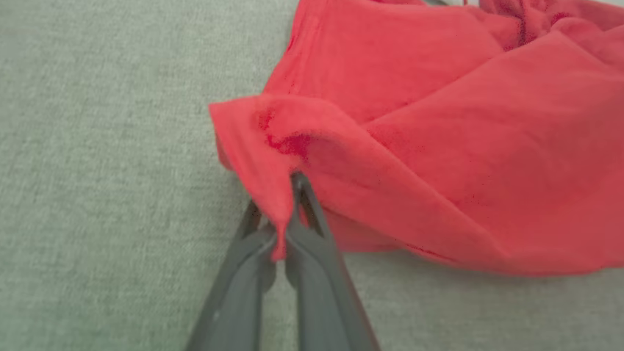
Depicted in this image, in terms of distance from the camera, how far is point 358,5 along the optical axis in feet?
0.652

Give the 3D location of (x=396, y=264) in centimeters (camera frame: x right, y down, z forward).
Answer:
(3.2, 3.4, 14.0)

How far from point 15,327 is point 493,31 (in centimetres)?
29.5

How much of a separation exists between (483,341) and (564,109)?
0.107m

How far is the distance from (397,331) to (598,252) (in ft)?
0.347

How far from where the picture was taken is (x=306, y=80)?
0.566 ft

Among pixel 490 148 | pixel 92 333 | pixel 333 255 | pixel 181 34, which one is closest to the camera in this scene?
pixel 333 255

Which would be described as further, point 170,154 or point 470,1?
point 470,1

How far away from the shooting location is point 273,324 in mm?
112

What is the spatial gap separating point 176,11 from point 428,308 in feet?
0.641

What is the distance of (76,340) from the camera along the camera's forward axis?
3.77 inches

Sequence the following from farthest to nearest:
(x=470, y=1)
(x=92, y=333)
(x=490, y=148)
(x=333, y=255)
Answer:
(x=470, y=1) > (x=490, y=148) > (x=92, y=333) > (x=333, y=255)

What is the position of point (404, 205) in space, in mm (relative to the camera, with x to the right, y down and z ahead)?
(30, 10, 118)

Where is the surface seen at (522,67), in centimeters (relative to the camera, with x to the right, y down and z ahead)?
(10.4, -5.4, 18.4)

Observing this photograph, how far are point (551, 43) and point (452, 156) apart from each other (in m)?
0.115

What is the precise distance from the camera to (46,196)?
0.114 m

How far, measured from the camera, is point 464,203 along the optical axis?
0.489 feet

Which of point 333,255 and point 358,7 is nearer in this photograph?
point 333,255

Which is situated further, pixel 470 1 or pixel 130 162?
pixel 470 1

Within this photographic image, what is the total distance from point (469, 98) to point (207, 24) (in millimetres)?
140

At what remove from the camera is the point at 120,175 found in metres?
0.126

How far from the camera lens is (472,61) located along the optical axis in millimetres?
187

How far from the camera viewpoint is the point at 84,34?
0.535ft
